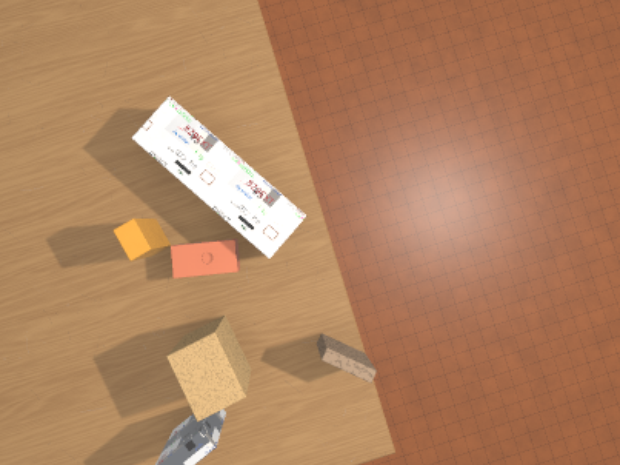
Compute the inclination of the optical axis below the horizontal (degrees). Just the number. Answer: 87
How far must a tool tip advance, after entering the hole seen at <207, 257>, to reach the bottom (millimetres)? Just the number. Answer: 4
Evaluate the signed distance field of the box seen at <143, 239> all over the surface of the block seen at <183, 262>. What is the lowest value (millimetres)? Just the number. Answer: 8
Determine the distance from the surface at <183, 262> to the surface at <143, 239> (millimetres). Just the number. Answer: 89
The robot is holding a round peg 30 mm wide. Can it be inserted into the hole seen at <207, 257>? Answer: Nope
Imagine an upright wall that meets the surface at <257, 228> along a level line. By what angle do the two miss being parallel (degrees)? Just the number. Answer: 90
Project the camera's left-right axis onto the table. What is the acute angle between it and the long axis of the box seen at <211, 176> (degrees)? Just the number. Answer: 41
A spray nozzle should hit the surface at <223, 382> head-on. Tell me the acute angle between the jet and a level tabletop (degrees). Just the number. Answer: 90
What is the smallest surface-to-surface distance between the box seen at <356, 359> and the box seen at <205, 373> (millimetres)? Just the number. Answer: 90
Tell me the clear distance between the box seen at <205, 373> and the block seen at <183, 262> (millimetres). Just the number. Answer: 57
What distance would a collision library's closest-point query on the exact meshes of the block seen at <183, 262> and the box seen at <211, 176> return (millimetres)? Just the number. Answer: 12
